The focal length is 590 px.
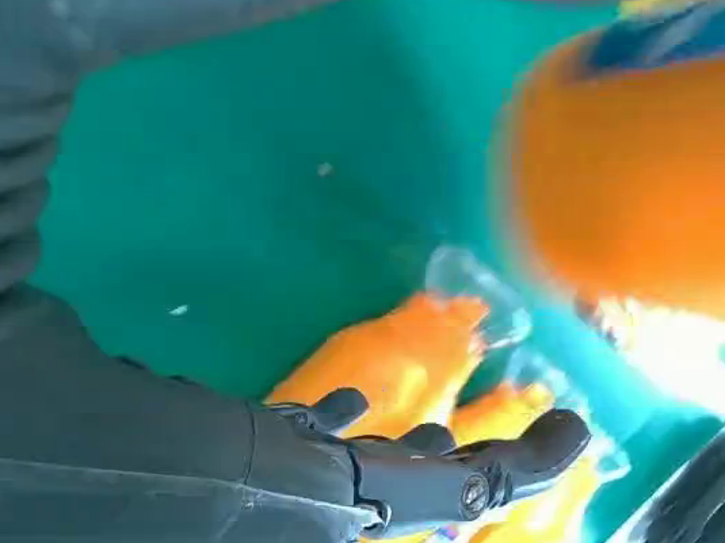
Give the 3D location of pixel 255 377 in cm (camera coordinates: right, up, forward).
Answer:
(-5.3, -5.4, 30.4)

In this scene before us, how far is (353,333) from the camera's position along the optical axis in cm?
28.9

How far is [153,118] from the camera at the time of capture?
0.721ft

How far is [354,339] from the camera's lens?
0.934 feet

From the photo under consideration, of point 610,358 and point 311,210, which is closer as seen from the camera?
point 311,210

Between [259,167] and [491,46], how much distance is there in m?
0.119

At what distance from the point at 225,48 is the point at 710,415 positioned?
2.298ft

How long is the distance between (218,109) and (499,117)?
5.37 inches

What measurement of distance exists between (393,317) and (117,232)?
12.7 centimetres

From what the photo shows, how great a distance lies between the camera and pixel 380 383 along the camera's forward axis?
27.1 cm

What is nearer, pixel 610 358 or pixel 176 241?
pixel 176 241

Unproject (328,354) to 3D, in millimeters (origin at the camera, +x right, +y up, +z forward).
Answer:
(-15, -40, 286)

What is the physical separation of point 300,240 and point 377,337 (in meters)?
0.059

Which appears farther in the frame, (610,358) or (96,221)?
(610,358)

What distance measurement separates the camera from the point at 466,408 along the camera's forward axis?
370 mm

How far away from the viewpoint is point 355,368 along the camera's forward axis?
27.5 centimetres

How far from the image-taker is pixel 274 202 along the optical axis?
10.18 inches

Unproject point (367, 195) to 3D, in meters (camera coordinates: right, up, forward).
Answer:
(0.003, 0.035, 0.278)

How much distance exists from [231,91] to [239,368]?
5.30 inches

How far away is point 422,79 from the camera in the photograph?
259 millimetres

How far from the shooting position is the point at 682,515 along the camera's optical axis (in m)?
0.683
